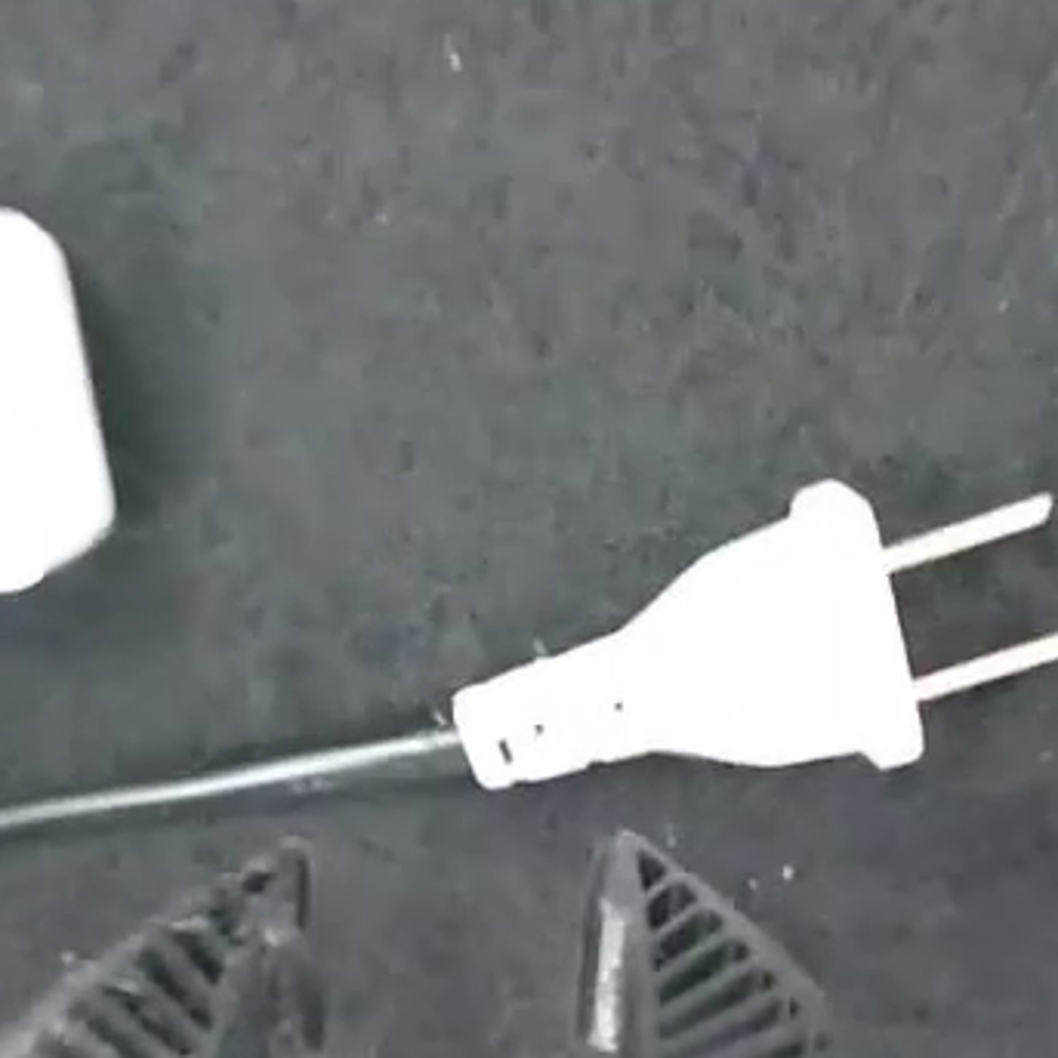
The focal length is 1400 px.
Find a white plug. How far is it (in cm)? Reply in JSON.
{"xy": [763, 661], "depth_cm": 12.1}
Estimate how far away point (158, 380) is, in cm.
12.6
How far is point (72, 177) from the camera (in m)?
0.12
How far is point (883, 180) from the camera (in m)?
0.11
